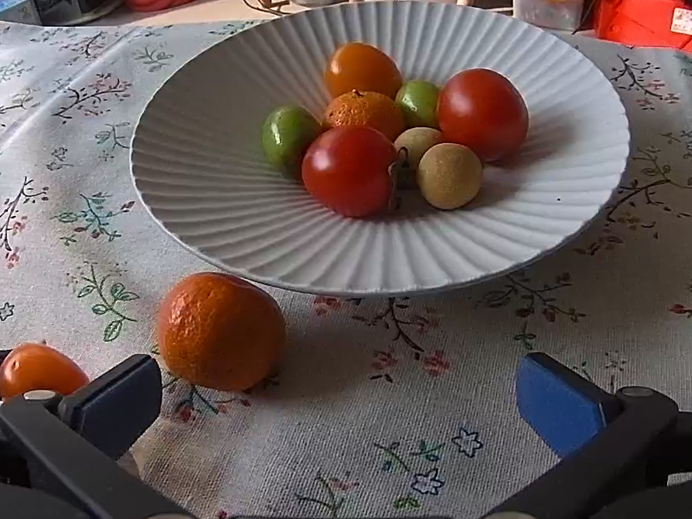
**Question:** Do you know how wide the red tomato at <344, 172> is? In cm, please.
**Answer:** 3.5 centimetres

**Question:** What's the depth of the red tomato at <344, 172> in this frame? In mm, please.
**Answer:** 216 millimetres

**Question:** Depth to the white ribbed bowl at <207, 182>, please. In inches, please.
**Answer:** 9.0 inches

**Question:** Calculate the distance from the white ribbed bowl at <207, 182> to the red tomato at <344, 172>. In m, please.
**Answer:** 0.057 metres

